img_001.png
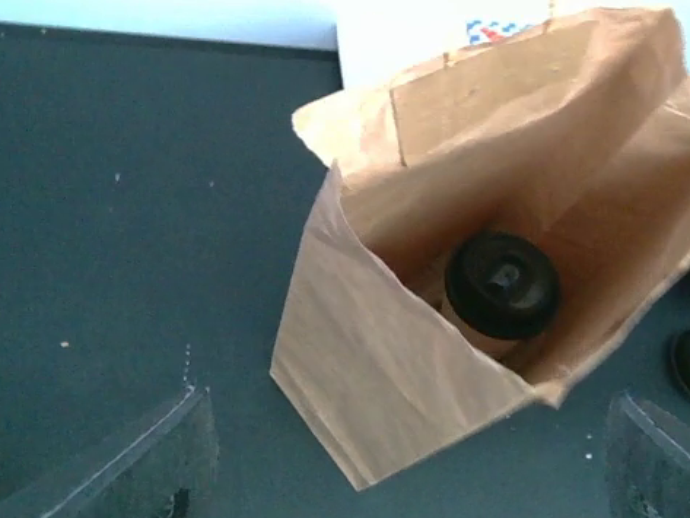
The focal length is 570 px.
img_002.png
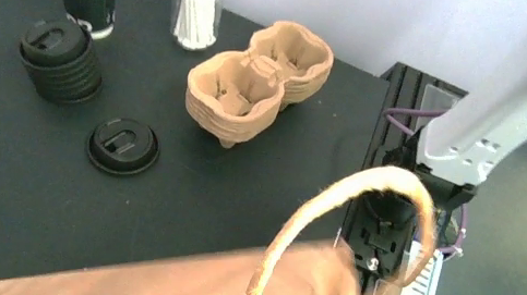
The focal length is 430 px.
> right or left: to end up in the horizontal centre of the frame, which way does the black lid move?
right
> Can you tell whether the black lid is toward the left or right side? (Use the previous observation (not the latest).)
right
